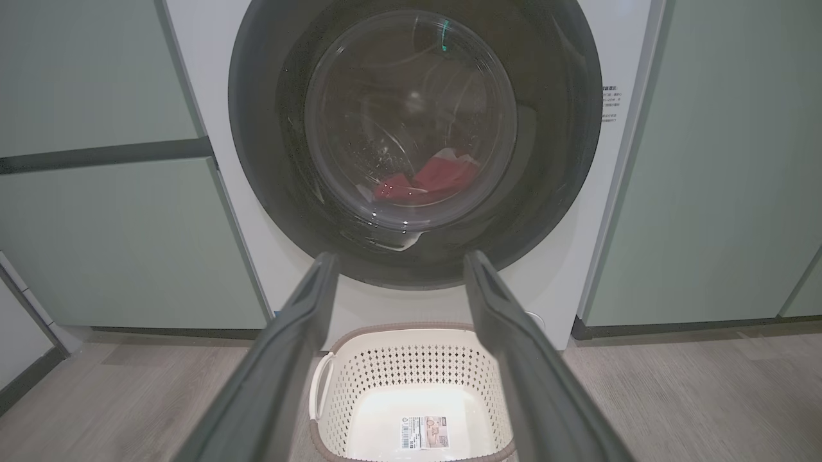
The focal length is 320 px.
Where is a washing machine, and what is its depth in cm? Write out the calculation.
Location: (415, 120)
Edge pixels: (221, 174), (618, 174)
Size in the image = 618 − 221 = 397 px
Actual size ≈ 64.0 cm
Distance = focal length × actual size ÷ size in the image = 320 × 64.0 ÷ 397 = 51.6 cm
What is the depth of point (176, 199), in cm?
55.9
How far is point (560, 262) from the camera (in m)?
0.568
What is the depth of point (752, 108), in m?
0.436
